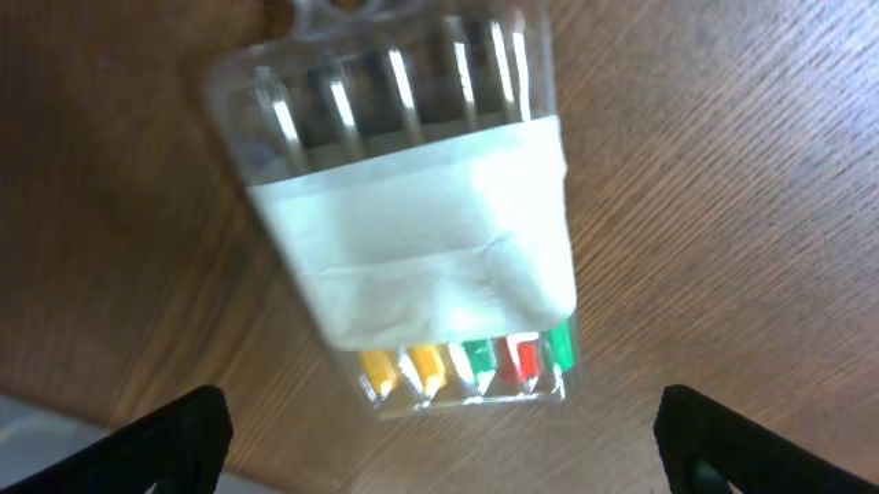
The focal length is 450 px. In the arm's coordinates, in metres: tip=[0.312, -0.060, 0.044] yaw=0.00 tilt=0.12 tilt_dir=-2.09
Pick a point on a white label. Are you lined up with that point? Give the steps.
White label: pixel (419, 233)
Spot straight below the gripper: (441, 324)
Offset right in the picture ≈ -0.005 m
Offset up in the picture ≈ 0.028 m
Picture right, in the arm's axes = (cos(yaw), sin(yaw)) = (cos(0.00), sin(0.00)) = (1.000, 0.000)
Picture up, in the arm's axes = (-sin(yaw), cos(yaw)) = (0.000, 1.000)
Move = offset right · picture right + offset up · picture up = -0.005 · (1.000, 0.000) + 0.028 · (0.000, 1.000) = (-0.005, 0.028) m
Goal = tip + move = (0.312, -0.060) + (-0.005, 0.028) = (0.307, -0.032) m
Length of the move = √((-0.005)² + 0.028²) = 0.028 m
Lined up (within 0.02 m)? 0.028 ≥ 0.02, so no
